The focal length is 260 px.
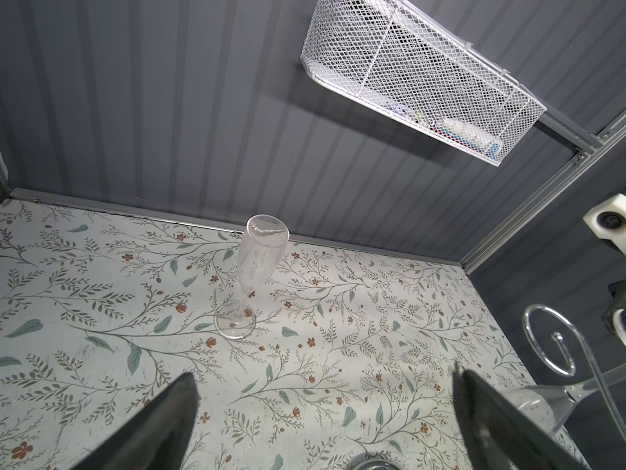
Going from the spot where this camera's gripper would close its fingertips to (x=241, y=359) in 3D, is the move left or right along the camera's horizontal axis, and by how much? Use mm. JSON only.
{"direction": "left", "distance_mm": 116}

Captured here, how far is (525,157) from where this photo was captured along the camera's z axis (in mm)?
639

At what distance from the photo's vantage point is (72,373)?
1.120 ft

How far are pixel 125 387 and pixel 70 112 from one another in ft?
1.295

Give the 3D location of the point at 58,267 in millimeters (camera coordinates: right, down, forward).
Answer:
(-381, 46, 415)

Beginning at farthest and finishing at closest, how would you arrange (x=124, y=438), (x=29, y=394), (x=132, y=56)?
(x=132, y=56) → (x=29, y=394) → (x=124, y=438)

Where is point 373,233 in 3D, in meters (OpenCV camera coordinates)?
(0.174, -0.003, 0.747)

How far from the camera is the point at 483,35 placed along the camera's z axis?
0.437 metres

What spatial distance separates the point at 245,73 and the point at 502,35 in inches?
17.57

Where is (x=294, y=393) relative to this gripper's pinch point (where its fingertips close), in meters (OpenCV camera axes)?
(-0.032, 0.184, 0.324)

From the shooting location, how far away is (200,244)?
21.22 inches

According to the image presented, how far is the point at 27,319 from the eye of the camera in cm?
36.1

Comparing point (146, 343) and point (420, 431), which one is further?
point (420, 431)

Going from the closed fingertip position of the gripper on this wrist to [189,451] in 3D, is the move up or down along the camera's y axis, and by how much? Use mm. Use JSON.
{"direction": "down", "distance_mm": 198}

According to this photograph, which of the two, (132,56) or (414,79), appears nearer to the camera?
(414,79)

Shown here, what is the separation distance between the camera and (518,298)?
0.765 meters

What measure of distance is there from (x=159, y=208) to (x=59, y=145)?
175 mm

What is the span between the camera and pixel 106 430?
31.8 cm

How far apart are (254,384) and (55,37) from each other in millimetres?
525

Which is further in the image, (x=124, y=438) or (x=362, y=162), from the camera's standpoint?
(x=362, y=162)

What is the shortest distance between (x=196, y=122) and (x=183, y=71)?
75mm

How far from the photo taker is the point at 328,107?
48.4cm

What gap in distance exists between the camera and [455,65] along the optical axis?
361 mm

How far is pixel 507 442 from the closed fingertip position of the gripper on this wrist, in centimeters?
5.5

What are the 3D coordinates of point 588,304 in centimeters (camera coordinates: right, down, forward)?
(68.9, 16.1, 61.9)

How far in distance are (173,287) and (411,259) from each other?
0.629 metres

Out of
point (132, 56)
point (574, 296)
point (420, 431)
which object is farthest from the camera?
point (574, 296)
